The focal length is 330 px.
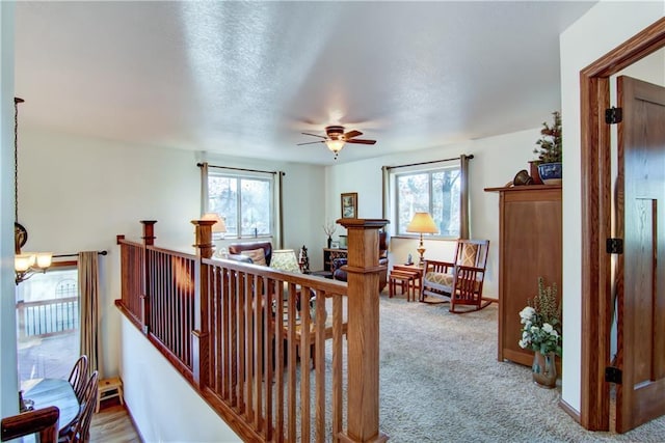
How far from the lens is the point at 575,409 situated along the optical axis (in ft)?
6.28

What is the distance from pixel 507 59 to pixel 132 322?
183 inches

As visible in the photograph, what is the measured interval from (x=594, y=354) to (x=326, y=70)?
243 cm

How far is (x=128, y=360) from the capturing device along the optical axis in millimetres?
4160

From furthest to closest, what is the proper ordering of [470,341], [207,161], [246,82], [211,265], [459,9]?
[207,161], [470,341], [246,82], [211,265], [459,9]

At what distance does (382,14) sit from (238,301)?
1.80 meters

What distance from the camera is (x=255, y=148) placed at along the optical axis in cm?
530

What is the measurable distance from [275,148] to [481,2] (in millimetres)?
3965

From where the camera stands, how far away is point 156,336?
3365mm

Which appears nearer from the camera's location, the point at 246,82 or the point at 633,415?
the point at 633,415

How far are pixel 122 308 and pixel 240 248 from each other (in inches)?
70.4

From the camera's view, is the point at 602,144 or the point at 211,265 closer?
the point at 602,144

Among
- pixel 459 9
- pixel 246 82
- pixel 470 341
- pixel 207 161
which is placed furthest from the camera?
pixel 207 161

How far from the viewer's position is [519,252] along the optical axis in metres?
2.62

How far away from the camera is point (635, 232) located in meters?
1.78

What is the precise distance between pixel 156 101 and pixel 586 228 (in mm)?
3480

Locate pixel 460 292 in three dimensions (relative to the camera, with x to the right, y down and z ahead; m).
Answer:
(1.67, 0.92, 4.30)

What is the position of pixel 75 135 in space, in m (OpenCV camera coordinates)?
(-3.38, -1.13, 4.34)

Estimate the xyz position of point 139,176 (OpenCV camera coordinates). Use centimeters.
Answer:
(-285, -66, 489)

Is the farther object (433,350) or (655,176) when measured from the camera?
(433,350)

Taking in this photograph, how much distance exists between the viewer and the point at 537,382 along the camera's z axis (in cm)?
234

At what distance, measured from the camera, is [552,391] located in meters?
2.24

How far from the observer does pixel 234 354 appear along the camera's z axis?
2.06 metres
